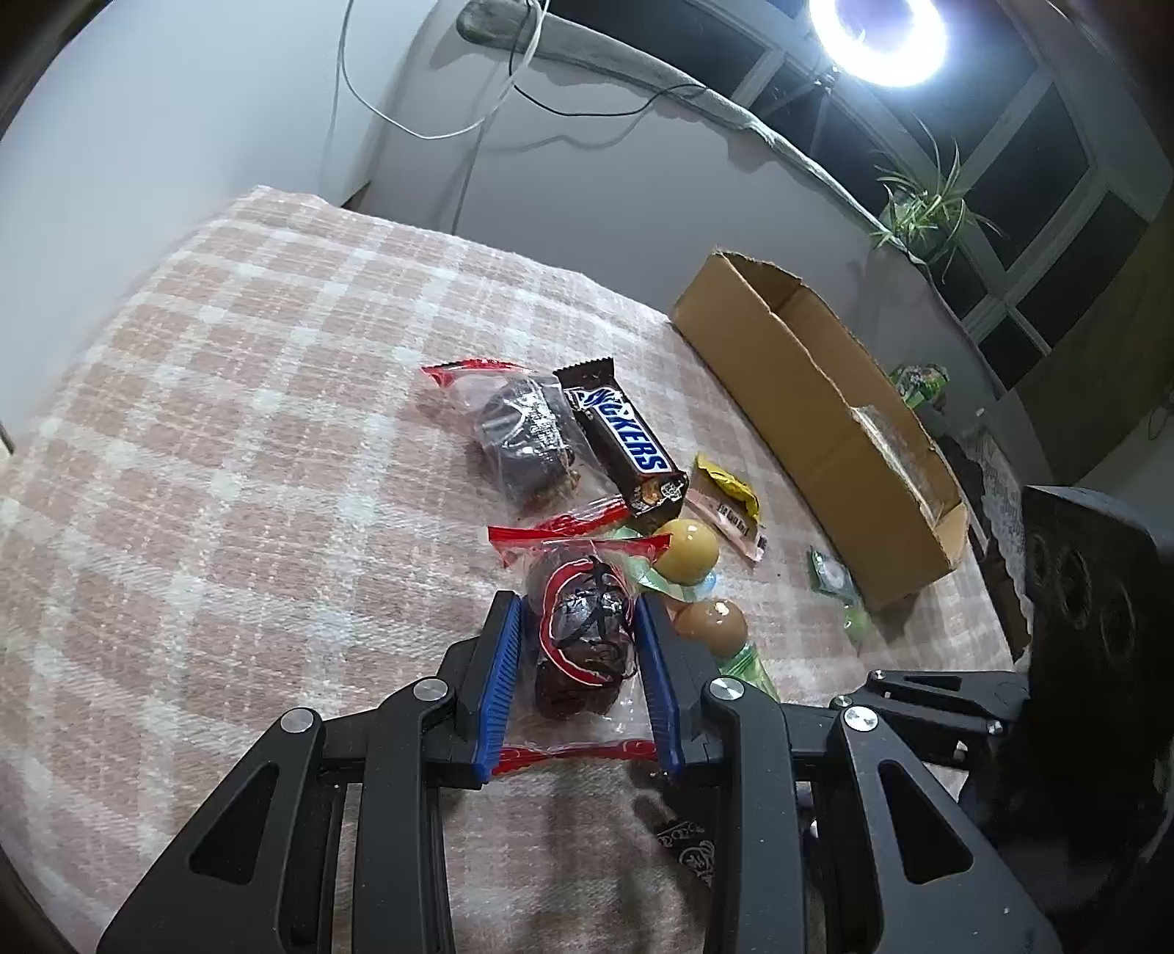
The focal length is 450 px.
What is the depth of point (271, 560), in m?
0.109
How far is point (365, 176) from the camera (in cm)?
46.6
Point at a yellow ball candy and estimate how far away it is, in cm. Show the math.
Position in the image: (690, 555)
Edge pixels: (683, 584), (689, 517)
Span in pixels = √((689 - 683)² + (584 - 517)²) = 67 px
Physical span ≈ 2.6 cm
Depth = focal length × physical span / span in pixels = 450 × 2.6 / 67 = 17.5 cm
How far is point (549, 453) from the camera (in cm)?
15.2
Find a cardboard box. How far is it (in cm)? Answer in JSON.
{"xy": [764, 332], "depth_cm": 24.3}
